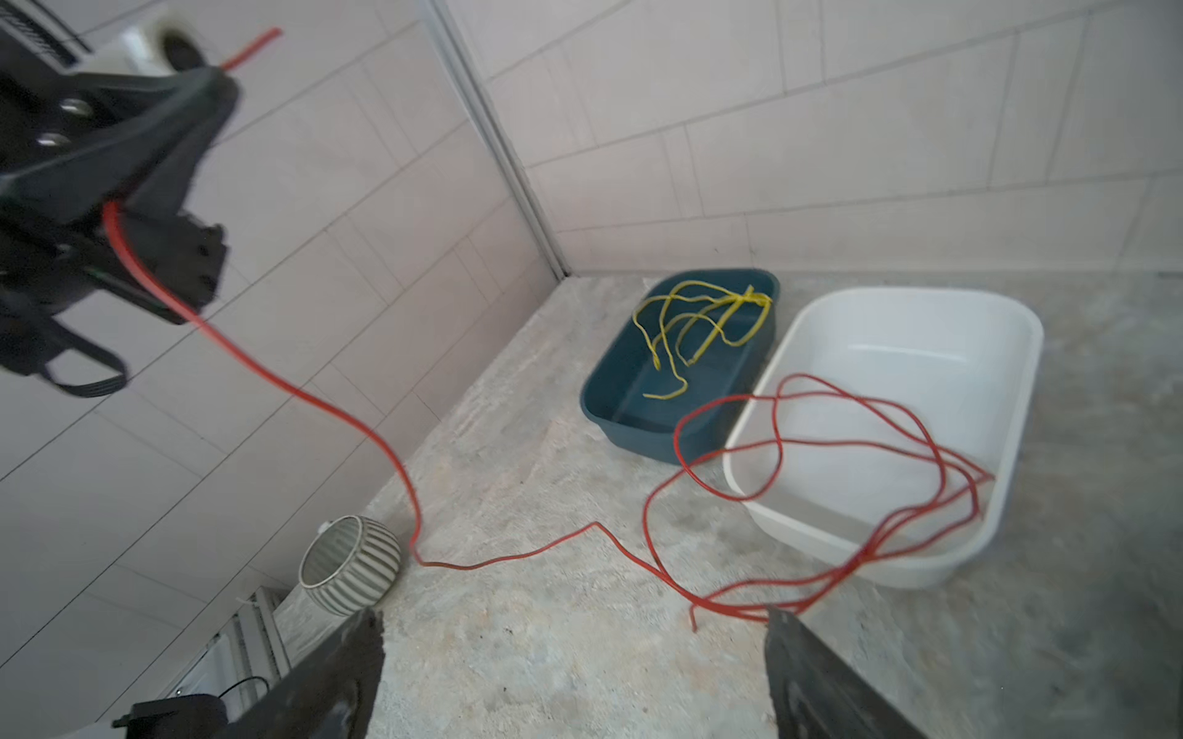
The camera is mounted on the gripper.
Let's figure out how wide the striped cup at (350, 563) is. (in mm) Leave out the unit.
113
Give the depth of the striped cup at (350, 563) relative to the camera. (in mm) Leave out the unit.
452
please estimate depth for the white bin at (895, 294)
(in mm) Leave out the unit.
376
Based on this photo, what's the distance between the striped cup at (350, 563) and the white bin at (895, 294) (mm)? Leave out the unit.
596
